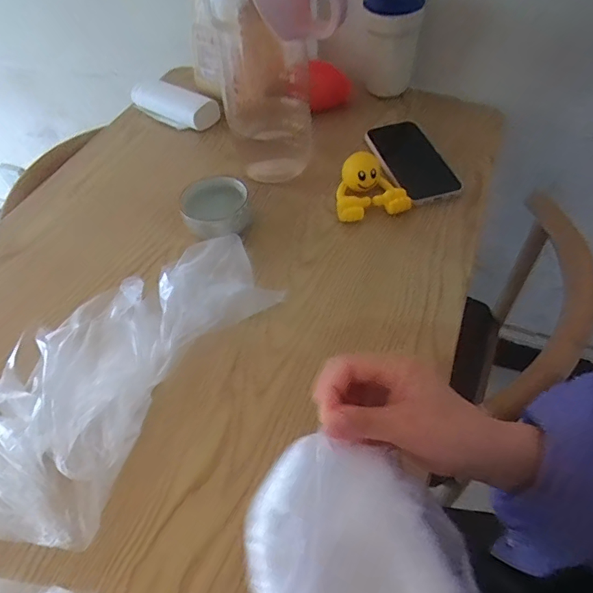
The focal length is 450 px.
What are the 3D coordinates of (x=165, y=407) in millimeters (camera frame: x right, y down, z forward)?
(-128, 108, 442)

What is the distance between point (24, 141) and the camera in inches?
47.15

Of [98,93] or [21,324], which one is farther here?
[98,93]

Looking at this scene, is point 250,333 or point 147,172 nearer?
point 250,333

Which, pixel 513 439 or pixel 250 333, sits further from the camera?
pixel 250 333

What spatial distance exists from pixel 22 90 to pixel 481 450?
1257 mm

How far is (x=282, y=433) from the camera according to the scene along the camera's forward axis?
0.401 metres

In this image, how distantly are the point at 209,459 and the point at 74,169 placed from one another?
1.552 feet

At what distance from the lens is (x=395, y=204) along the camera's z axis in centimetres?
54.5

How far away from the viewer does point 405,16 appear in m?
0.598

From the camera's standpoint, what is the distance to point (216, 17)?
18.46 inches

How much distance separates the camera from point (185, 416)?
0.428 m

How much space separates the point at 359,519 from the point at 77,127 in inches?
46.07

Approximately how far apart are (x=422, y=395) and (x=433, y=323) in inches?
7.34

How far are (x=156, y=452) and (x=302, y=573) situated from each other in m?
0.222

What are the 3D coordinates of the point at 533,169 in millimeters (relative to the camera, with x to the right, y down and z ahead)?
(412, -221, 790)

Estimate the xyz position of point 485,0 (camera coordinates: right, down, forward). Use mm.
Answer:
(205, -321, 491)

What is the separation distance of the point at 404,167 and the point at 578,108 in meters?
0.243

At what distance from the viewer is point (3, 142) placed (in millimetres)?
1252

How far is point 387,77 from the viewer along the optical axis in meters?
0.709

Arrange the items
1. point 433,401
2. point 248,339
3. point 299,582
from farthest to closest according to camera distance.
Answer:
point 248,339 > point 433,401 > point 299,582

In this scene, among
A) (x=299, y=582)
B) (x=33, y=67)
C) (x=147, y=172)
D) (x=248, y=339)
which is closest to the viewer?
(x=299, y=582)

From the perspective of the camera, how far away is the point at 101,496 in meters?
0.333
